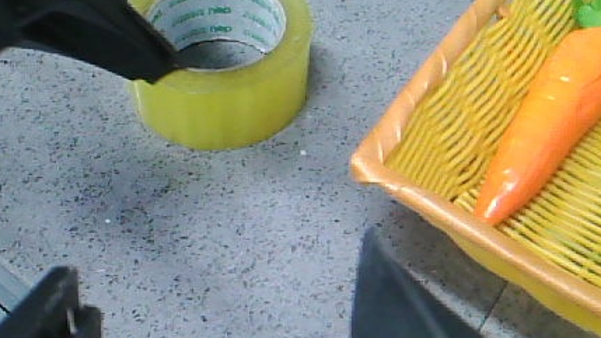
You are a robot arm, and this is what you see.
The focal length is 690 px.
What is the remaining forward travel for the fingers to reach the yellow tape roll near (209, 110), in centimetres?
24.8 cm
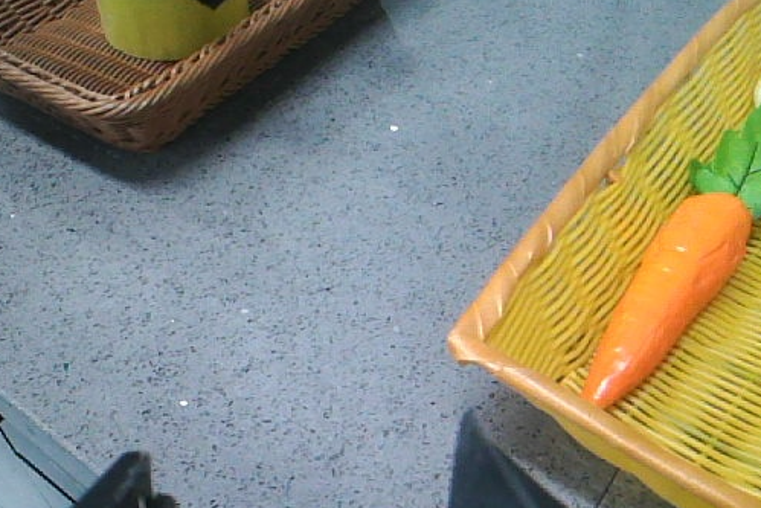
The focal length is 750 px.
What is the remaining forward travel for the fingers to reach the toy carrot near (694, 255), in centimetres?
24.0 cm
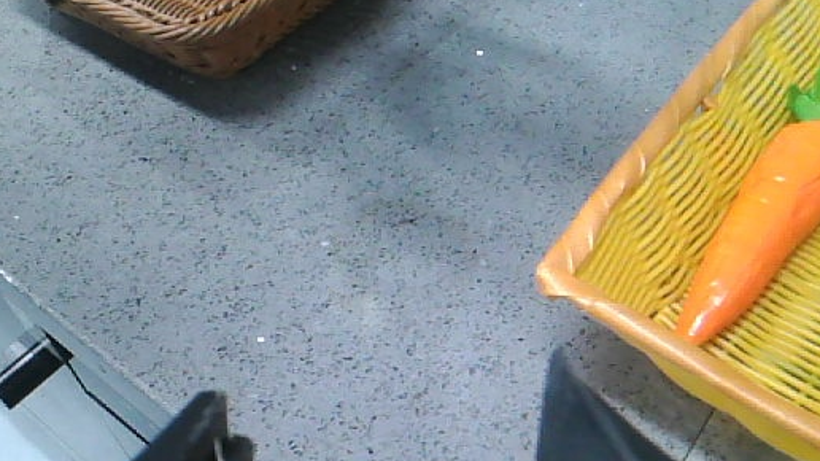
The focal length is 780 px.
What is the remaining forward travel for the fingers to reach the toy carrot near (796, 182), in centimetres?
24.1 cm
